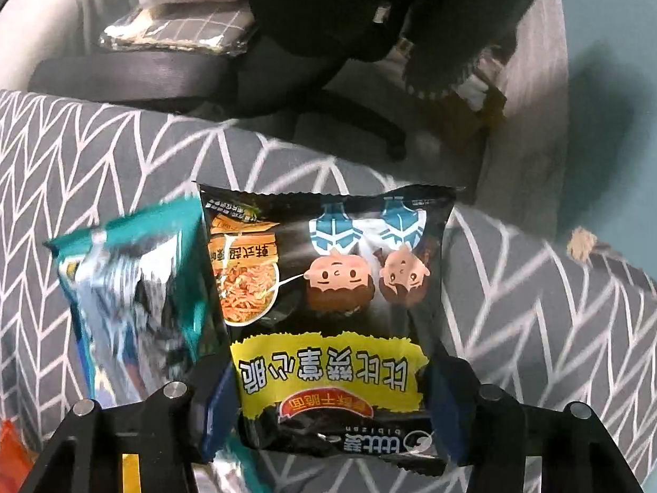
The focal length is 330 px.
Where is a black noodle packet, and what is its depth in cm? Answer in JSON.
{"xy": [329, 284], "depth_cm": 9.3}
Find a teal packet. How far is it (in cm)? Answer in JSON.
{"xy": [138, 287], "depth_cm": 10.5}
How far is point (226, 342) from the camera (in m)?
0.097
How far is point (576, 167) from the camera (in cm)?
36.7
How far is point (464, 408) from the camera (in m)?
0.069
